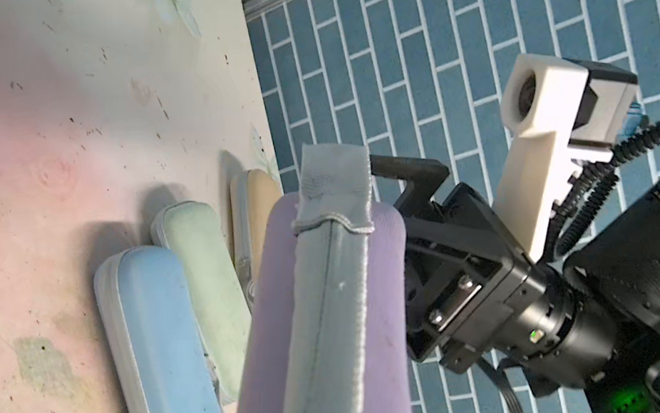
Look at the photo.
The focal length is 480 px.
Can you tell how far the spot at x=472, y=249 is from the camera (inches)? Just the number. 8.9
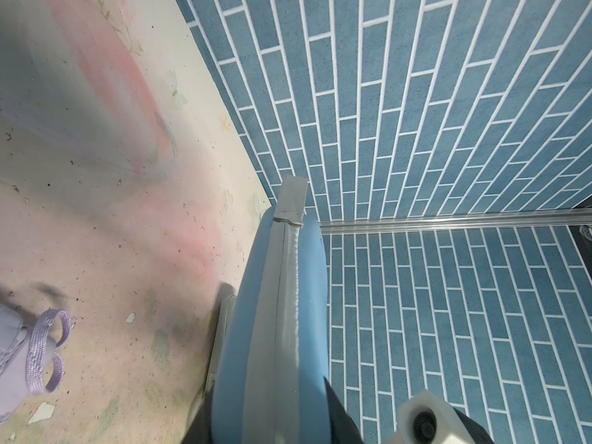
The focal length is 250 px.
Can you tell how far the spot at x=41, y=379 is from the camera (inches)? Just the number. 5.6
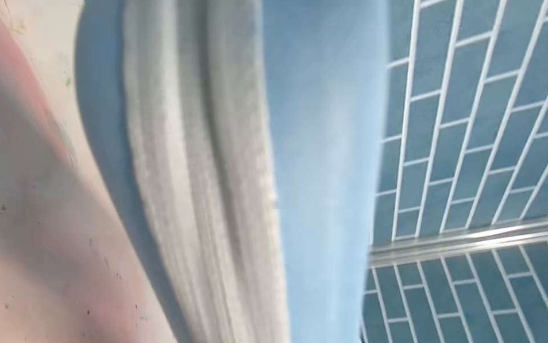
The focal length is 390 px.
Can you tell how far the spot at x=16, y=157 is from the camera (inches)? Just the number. 9.9
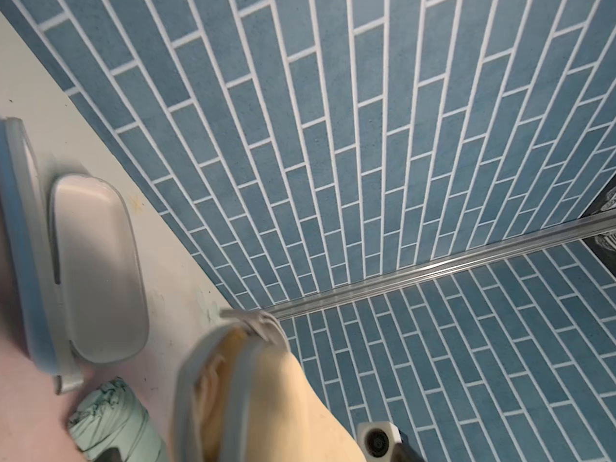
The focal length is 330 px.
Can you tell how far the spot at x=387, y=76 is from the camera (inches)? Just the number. 18.9
